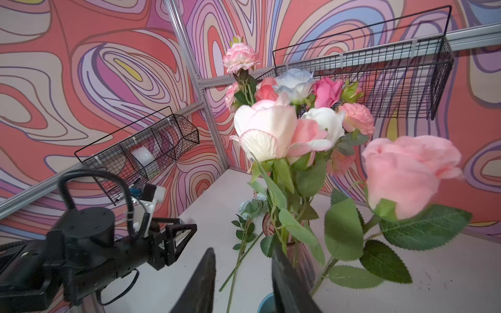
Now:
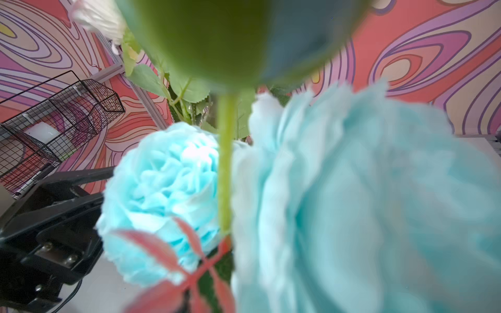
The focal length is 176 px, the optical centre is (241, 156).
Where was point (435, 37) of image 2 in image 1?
out of view
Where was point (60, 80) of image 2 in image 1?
[161, 113]
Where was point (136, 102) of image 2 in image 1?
[206, 132]
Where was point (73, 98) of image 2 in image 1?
[165, 127]
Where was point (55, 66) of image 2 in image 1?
[159, 102]
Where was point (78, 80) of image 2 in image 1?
[171, 114]
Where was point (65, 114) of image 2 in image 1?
[156, 139]
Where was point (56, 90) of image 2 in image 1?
[157, 120]
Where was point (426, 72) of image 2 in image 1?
out of view
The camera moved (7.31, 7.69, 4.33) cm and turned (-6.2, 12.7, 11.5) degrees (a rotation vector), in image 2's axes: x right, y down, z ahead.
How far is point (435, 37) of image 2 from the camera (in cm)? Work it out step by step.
Same point in image 1: out of view, so can't triangulate
Estimated depth ~ 40.4 cm
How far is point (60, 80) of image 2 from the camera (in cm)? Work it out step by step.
Same point in image 1: (161, 113)
Lens distortion: small, but non-square pixels can throw off triangulation
Estimated depth ~ 58.0 cm
